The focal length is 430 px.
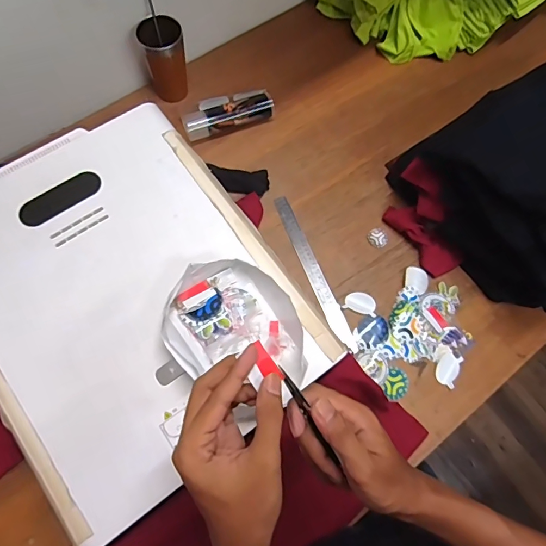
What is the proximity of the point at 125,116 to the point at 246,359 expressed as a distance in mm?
512

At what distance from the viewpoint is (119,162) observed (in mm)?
649

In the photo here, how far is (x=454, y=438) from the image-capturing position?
144.1 cm

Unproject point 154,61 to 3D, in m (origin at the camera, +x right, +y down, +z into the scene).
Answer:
(-0.226, -0.401, 0.815)

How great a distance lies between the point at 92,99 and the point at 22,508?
2.934ft

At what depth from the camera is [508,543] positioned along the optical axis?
1.150 ft

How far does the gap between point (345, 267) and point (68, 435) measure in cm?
51.7

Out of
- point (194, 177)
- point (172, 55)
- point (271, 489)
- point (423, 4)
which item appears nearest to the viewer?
point (271, 489)

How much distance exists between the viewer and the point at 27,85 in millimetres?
1001

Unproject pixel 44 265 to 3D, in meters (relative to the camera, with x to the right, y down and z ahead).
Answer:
(-0.316, -0.011, 0.595)

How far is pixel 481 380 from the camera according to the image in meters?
0.736

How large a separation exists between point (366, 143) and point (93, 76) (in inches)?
26.19

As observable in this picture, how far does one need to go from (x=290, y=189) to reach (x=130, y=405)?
1.624 ft

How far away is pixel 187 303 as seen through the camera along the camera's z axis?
22.49 inches

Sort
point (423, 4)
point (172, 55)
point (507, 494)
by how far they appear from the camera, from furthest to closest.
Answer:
point (507, 494)
point (423, 4)
point (172, 55)

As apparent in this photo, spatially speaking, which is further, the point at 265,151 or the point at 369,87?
the point at 369,87

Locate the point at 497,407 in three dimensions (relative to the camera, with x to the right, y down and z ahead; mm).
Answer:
(767, 459, 1465)

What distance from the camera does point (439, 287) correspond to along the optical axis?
791 millimetres

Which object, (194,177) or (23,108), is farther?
(23,108)

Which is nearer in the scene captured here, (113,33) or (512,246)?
(512,246)

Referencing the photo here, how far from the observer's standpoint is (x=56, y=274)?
0.592 meters

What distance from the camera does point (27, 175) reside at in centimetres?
63.5

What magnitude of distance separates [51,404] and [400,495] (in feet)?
1.410
